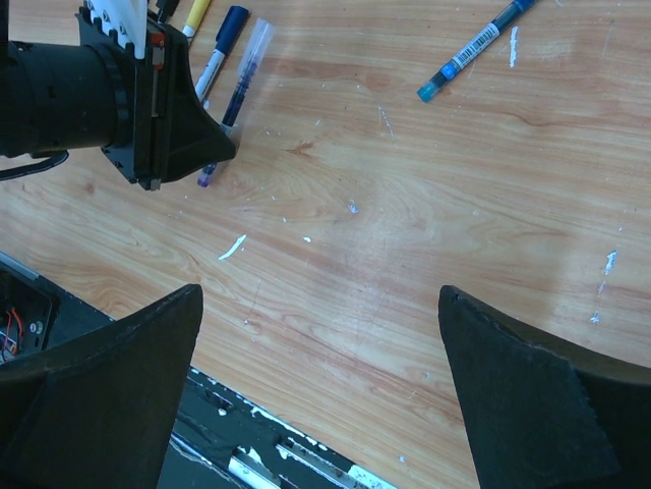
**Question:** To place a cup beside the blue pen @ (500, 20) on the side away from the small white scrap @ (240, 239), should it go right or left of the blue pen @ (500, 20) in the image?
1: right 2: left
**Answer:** 1

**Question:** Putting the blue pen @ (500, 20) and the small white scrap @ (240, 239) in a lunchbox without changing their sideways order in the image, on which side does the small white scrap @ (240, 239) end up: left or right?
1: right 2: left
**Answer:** 2

